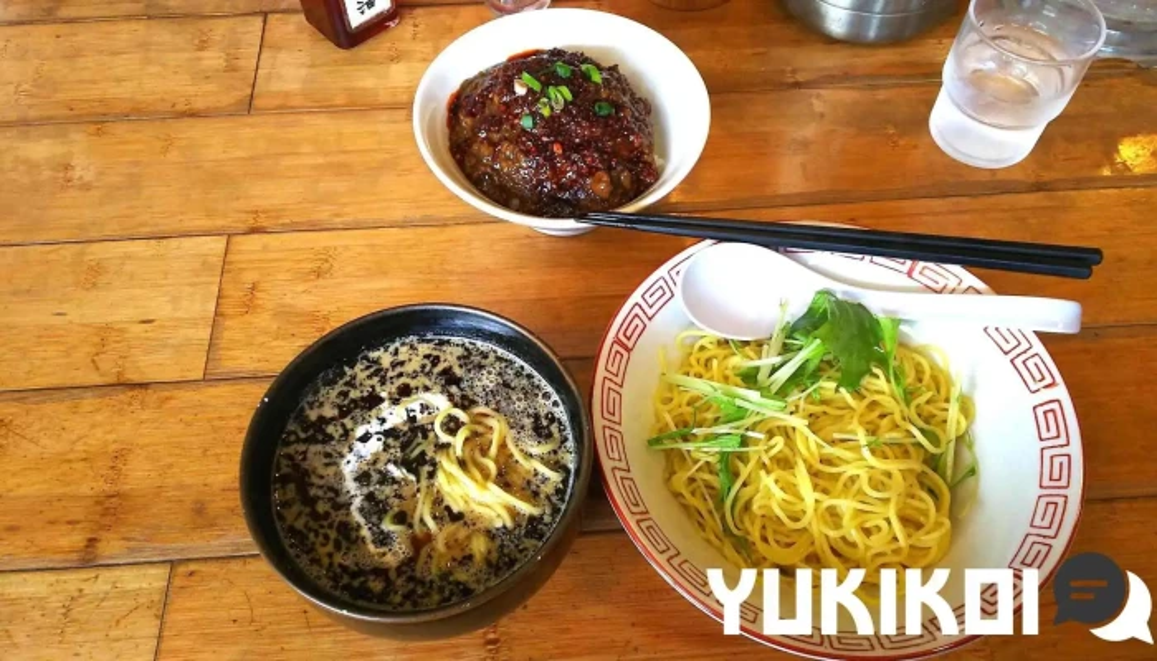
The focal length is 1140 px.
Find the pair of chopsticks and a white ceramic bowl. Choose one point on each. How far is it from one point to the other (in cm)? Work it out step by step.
Pair of chopsticks: pixel (870, 242), depth ~ 50.5 cm
White ceramic bowl: pixel (999, 428), depth ~ 48.6 cm
Difference across the image ~ 9.5 cm
Depth difference = 50.5 - 48.6 = 1.9 cm
Distance = sqrt(difference across the image**2 + depth difference**2) = sqrt(9.5**2 + 1.9**2) = 9.7 cm
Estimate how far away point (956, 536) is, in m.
0.476
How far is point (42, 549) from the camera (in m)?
0.500
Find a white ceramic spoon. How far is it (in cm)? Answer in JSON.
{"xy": [772, 280], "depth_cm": 52.6}
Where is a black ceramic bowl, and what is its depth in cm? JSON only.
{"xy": [347, 354], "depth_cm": 47.6}
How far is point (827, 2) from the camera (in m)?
0.665
